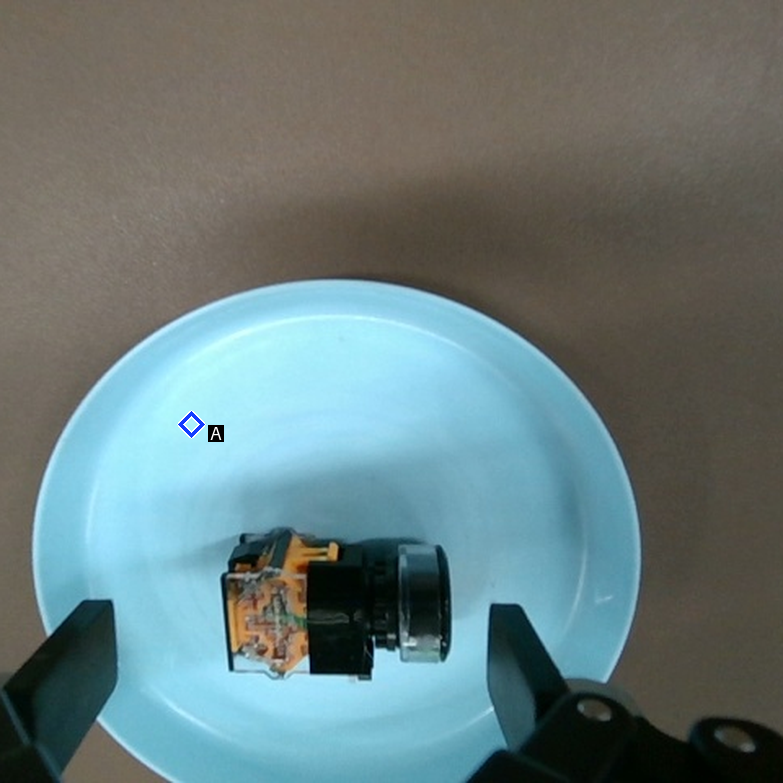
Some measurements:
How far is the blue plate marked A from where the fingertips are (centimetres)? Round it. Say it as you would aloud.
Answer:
seven centimetres
